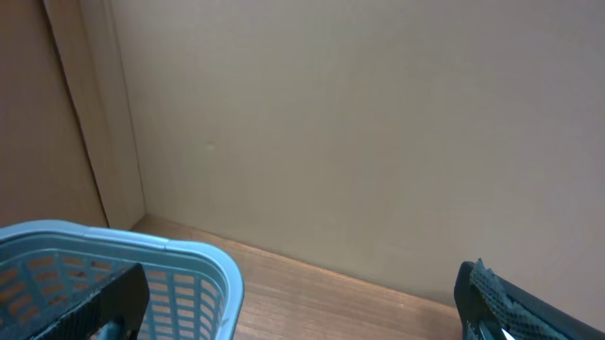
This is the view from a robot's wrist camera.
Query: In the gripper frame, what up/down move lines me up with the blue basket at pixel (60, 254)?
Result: Down: 18.8 centimeters.
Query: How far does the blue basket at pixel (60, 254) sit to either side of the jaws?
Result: Left: 30.3 centimeters.
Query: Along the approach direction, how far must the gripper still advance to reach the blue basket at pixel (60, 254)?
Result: 22.2 centimeters.
